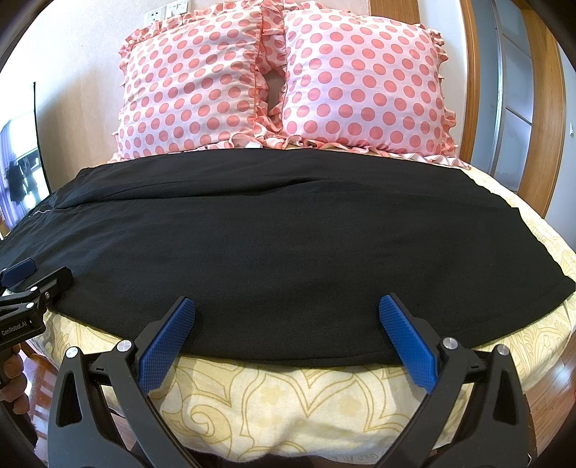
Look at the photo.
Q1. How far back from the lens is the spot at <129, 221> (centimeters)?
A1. Approx. 18.9 cm

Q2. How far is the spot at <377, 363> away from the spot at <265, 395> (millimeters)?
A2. Approx. 54 mm

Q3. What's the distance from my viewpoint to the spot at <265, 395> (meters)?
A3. Approx. 0.076 m

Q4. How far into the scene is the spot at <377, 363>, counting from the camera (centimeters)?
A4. Approx. 8.6 cm

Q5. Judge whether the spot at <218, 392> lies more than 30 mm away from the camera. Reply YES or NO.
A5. YES

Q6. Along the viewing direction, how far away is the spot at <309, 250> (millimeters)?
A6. Approx. 150 mm

